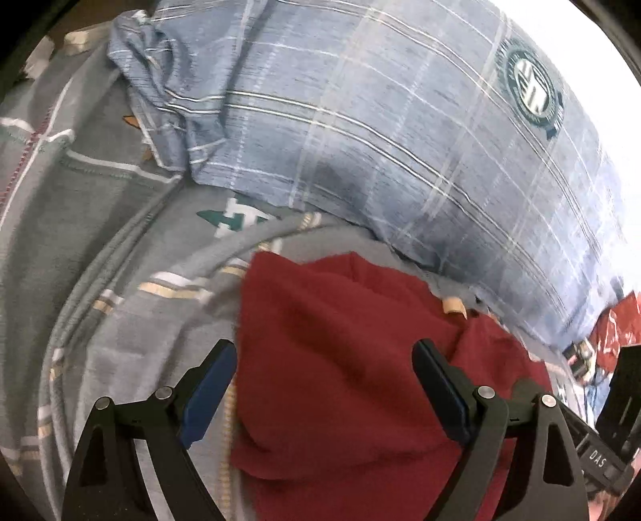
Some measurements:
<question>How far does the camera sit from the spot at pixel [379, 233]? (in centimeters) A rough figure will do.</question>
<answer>29 centimeters</answer>
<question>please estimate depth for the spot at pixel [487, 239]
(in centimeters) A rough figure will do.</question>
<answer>29 centimeters</answer>
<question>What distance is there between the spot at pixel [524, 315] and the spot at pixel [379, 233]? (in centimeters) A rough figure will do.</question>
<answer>36 centimeters</answer>
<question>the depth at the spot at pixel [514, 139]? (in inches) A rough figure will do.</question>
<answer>9 inches</answer>
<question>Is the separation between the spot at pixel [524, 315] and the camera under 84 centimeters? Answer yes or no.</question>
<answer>yes</answer>
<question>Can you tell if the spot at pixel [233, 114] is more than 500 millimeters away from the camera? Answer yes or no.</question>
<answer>no</answer>
